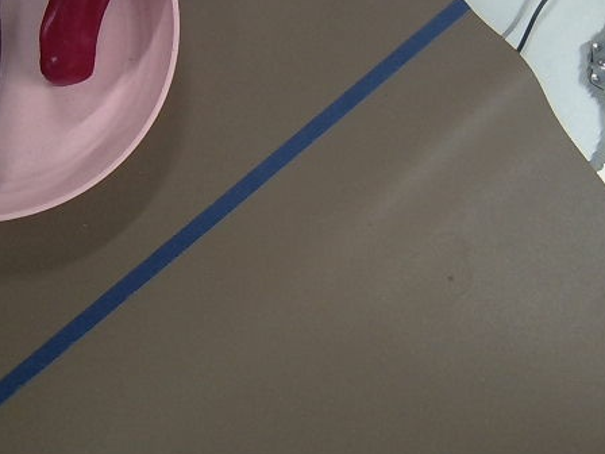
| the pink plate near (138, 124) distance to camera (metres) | 0.32 |
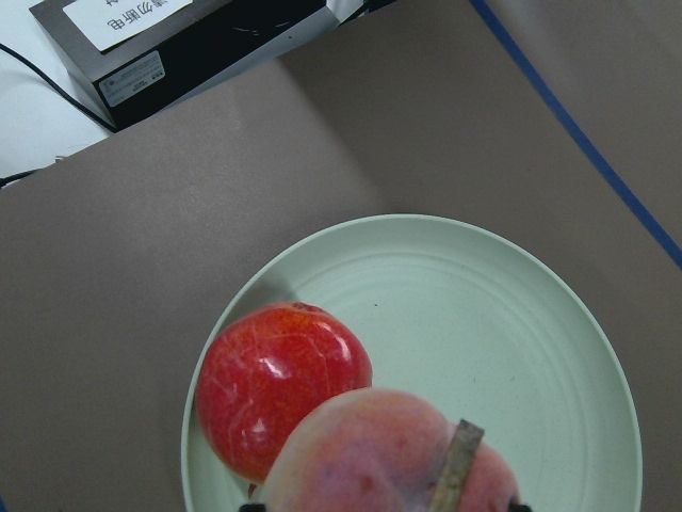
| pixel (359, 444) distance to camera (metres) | 0.14 |
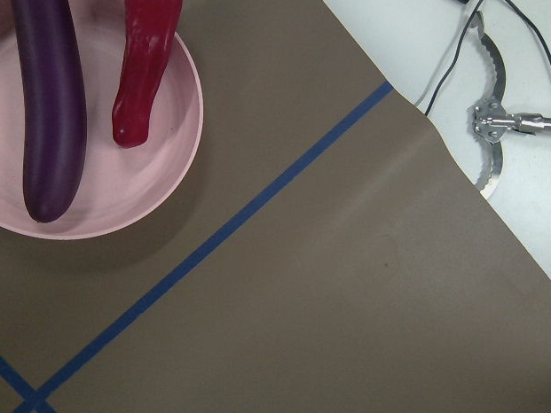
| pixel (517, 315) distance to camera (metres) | 0.40 |
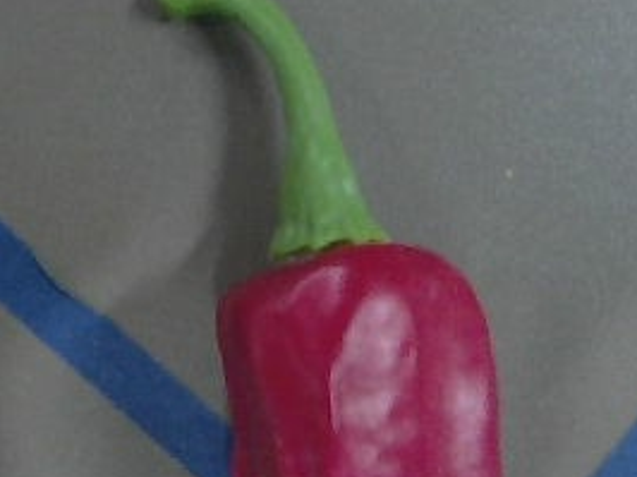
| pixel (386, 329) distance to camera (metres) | 0.17 |
